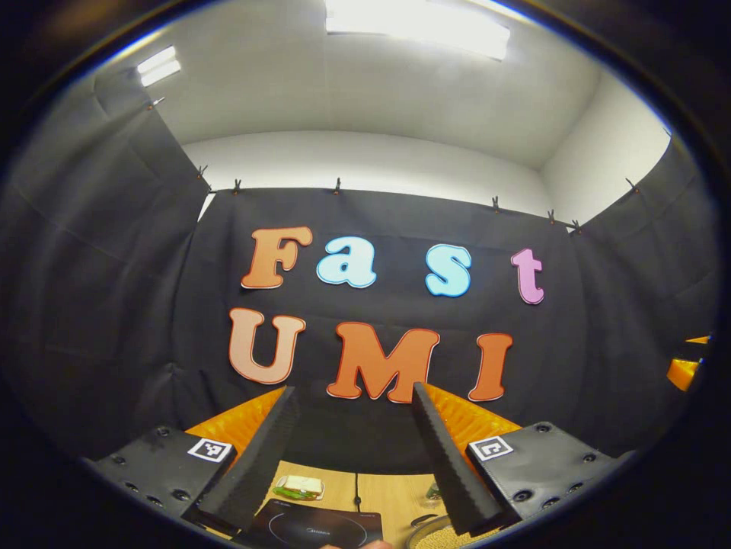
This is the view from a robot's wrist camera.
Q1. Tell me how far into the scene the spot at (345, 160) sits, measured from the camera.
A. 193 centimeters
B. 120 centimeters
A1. A

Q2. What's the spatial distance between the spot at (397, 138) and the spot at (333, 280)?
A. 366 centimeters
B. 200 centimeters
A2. B

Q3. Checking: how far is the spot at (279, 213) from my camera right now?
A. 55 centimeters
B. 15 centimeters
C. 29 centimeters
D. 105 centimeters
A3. D

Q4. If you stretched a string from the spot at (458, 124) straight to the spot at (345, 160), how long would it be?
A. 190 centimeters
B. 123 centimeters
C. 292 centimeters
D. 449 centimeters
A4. B

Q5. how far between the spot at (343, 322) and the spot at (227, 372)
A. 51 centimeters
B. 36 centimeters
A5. A

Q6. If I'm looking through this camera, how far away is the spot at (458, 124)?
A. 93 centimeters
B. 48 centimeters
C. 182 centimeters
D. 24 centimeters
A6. C

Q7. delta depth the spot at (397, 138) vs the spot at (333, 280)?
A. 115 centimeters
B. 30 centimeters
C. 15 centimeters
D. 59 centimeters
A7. A

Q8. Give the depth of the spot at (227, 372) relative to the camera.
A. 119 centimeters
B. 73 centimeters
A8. B

